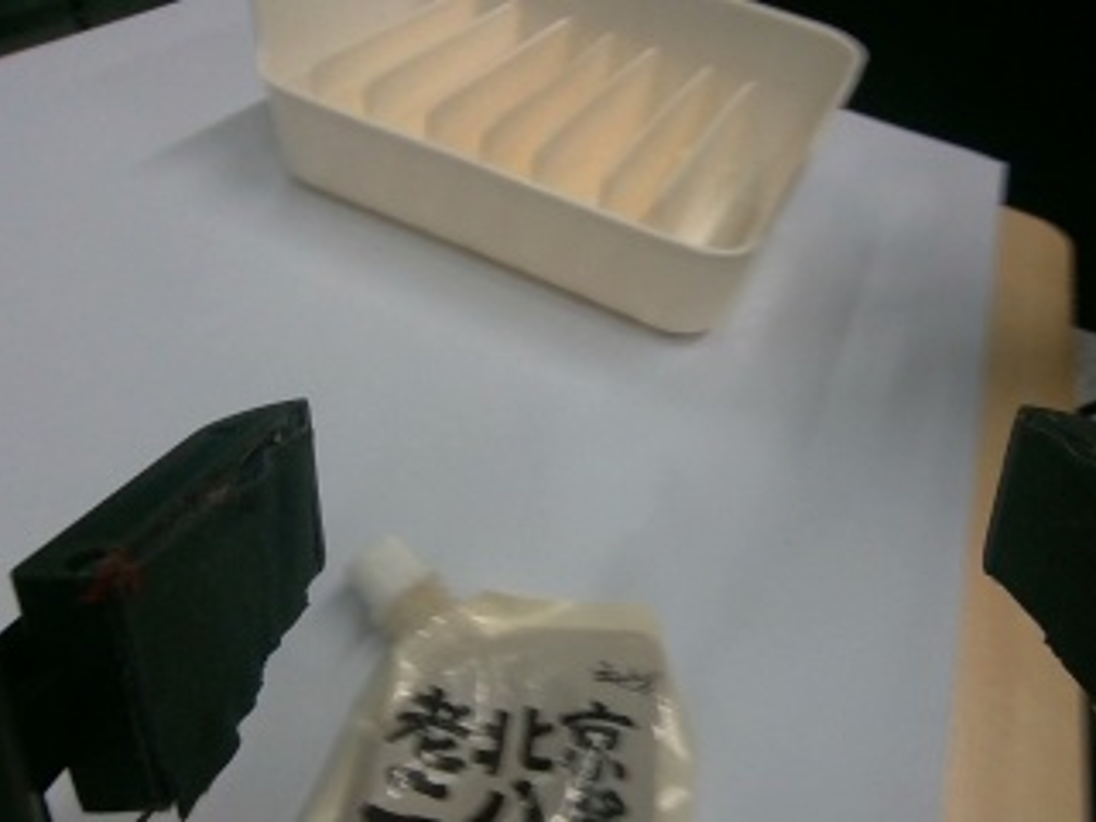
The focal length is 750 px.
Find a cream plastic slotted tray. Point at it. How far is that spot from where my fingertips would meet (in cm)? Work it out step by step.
Where the fingertips would meet: pixel (649, 460), depth ≈ 11.4 cm
Cream plastic slotted tray: pixel (577, 131), depth ≈ 29.3 cm
Forward = object depth - fingertip depth = 29.3 - 11.4 = 17.9 cm
Right of the fingertips ≈ -1.3 cm
Down from the fingertips ≈ -11.8 cm
Straight-line distance = √(forward² + right² + down²) = √(17.9² + (-1.3)² + (-11.8)²) = 21.5 cm
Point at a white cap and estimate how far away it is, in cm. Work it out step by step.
Location: (385, 573)
Edge pixels: (361, 596), (410, 553)
Apparent span = √((410 - 361)² + (596 - 553)²) = 65 px
Actual span ≈ 1.7 cm
Depth = focal length × actual span / apparent span = 750 × 1.7 / 65 = 19.6 cm
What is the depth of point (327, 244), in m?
0.318
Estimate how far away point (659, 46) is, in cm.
35.2
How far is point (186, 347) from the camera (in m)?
0.266
